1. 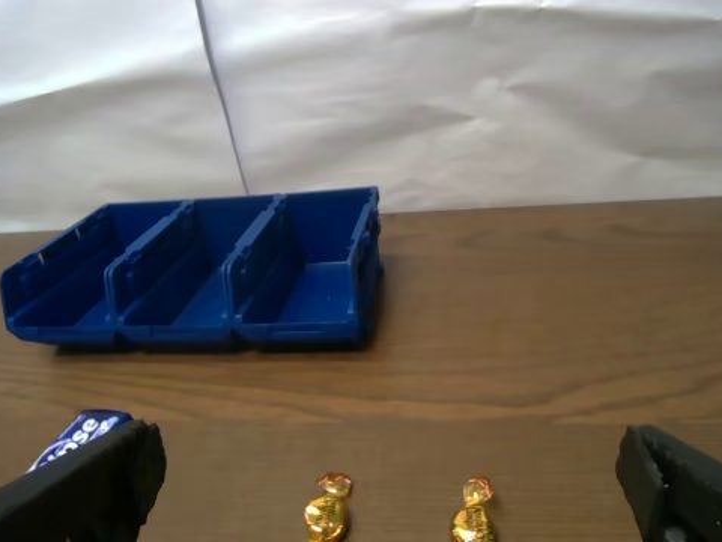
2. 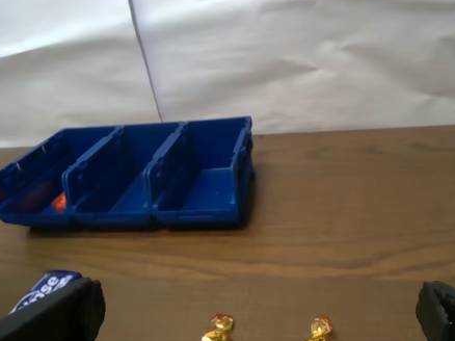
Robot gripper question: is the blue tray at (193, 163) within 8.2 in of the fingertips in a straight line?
Nope.
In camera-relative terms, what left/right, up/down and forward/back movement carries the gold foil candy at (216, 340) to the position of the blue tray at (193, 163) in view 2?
Left: 2.6 in, then up: 5.8 in, then forward: 9.1 in.
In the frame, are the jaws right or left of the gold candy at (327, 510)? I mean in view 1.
Right.
